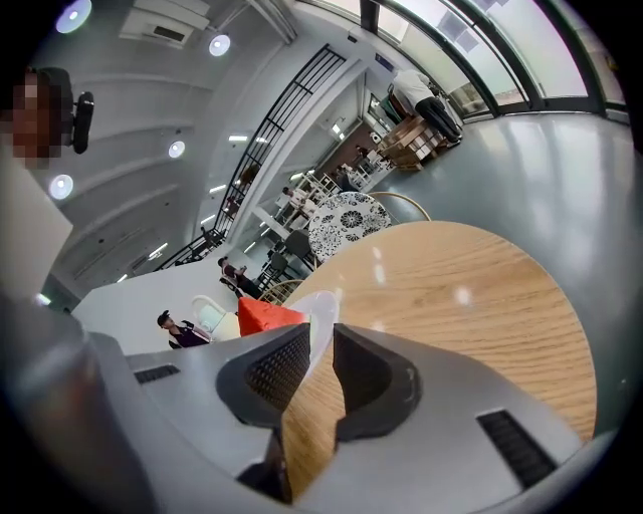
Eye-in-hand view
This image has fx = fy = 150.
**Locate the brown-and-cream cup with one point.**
No brown-and-cream cup visible.

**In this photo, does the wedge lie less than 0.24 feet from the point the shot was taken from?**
No.

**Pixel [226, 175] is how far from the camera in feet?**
15 feet.

